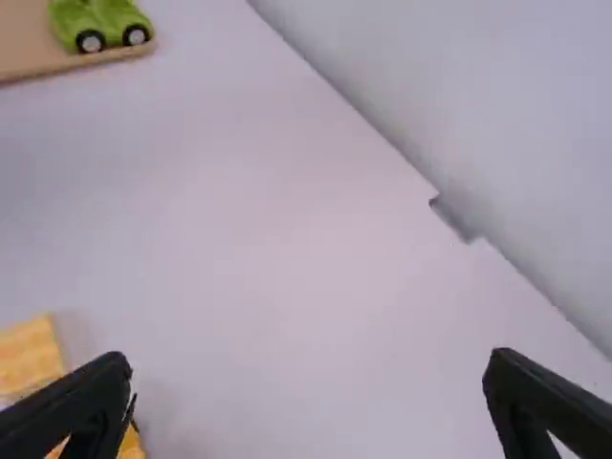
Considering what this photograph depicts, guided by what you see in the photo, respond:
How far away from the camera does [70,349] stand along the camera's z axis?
24.9 cm

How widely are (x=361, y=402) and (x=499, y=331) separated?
17.0 cm

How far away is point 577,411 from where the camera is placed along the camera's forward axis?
0.208ft

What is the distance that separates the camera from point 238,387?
0.268 metres

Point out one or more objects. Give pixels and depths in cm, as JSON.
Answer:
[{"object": "small block", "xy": [29, 355], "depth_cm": 22.8}]

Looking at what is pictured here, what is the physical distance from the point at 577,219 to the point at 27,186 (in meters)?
0.504

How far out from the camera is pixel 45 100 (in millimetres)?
347

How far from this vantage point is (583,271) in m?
0.391

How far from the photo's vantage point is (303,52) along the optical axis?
537mm

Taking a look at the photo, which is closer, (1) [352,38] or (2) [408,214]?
(2) [408,214]

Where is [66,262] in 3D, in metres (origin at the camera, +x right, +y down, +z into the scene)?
(-0.180, 0.021, 0.278)

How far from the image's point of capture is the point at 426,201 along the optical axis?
436 millimetres

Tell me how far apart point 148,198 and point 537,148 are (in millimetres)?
377

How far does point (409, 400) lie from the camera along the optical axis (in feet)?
0.992

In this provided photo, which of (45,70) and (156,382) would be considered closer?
(156,382)

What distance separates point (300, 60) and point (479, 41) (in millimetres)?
232

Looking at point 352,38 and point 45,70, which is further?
point 352,38

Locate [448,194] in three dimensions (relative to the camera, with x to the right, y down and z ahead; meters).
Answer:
(0.176, -0.049, 0.465)
